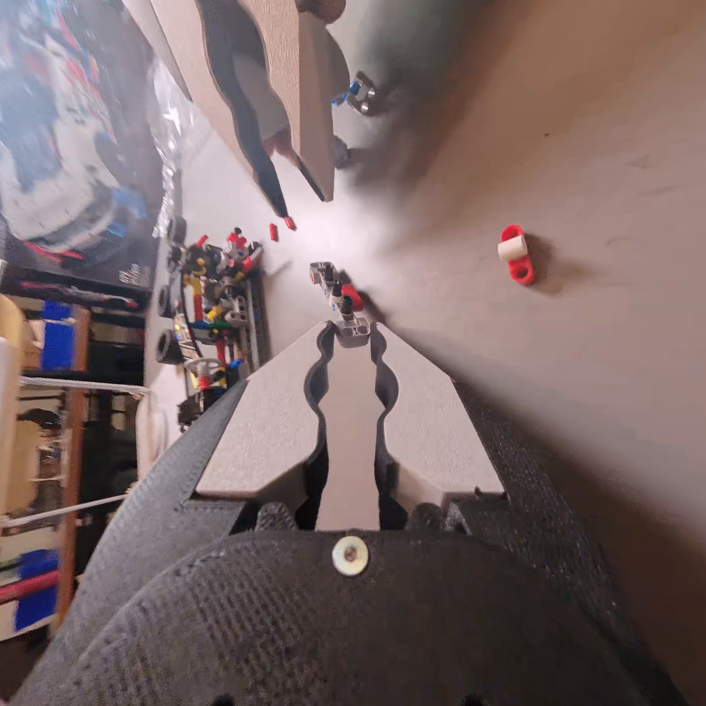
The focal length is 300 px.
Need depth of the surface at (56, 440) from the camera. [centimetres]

Estimated at 134.7 centimetres.

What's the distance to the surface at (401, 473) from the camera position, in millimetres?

Somewhere near 69 millimetres.

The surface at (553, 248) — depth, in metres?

0.113 metres.

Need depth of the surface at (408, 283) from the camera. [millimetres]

It's about 156 millimetres away.

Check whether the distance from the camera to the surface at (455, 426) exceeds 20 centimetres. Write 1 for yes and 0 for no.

0

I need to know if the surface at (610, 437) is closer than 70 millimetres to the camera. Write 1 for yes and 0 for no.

0

